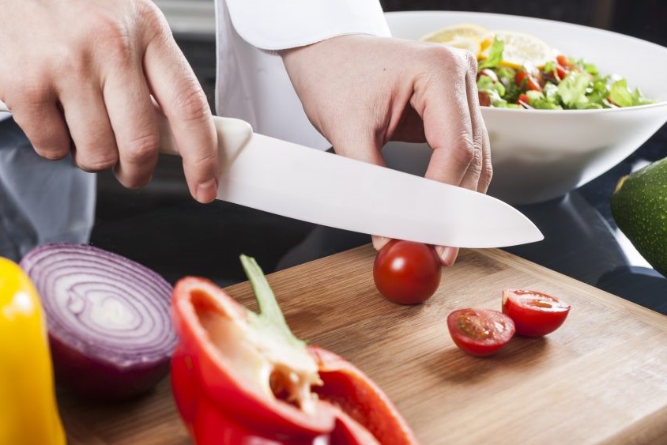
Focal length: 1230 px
Compared with the red onion half, is point (185, 228) farther from the camera? Return JSON. Answer: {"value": true}
I'd like the distance from the camera to the cherry tomato at (407, 271). Answer in cm. Roughly is fine. Return JSON. Answer: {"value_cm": 57}
If you stretched a string from point (395, 319) straight to the lemon slice at (521, 50), how long would it be (cm)? Roughly is fine. Return JSON. Answer: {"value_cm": 30}
What's the range from the camera to the halved cherry tomato at (533, 312) (cm)? Roughly is fine. Return JSON. Answer: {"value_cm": 56}
What is the Euclidean distance between point (185, 228) and the halved cherry tomato at (533, 312) (cm)? Roughly is fine. Return JSON. Answer: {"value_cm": 20}
